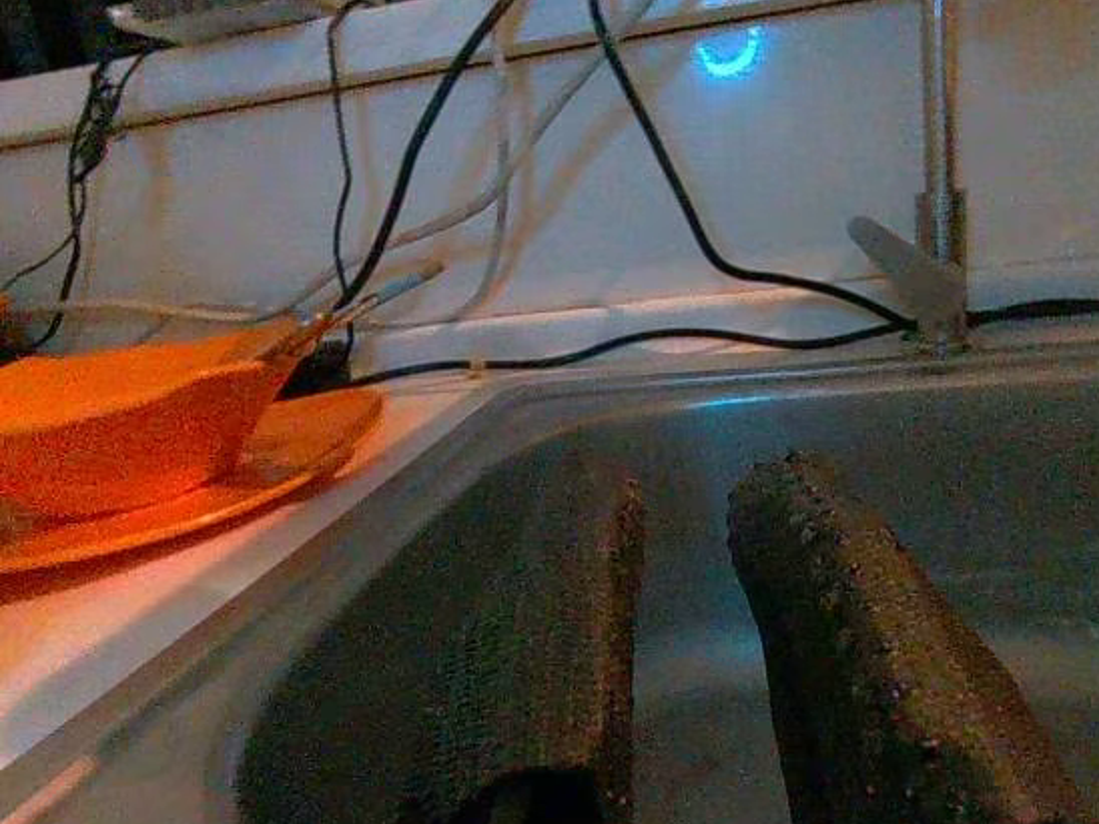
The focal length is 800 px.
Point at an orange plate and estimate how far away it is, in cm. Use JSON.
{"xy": [305, 438], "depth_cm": 40.8}
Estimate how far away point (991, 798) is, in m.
0.055
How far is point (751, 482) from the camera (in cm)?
9.8
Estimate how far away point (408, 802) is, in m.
0.059
